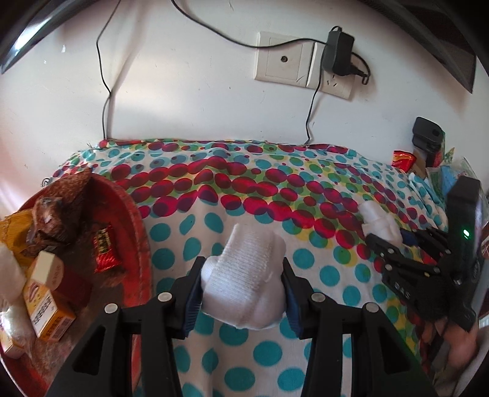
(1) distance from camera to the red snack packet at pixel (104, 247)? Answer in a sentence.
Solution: Measured from the camera, the red snack packet at pixel (104, 247) is 15.0 cm away.
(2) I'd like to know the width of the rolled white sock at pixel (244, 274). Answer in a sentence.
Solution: The real-world width of the rolled white sock at pixel (244, 274) is close to 4.1 cm.
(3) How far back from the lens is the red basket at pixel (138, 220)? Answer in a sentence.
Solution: From the lens, the red basket at pixel (138, 220) is about 15.6 cm away.
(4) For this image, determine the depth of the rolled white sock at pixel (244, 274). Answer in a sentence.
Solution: From the viewpoint of this photo, the rolled white sock at pixel (244, 274) is 8.6 cm away.
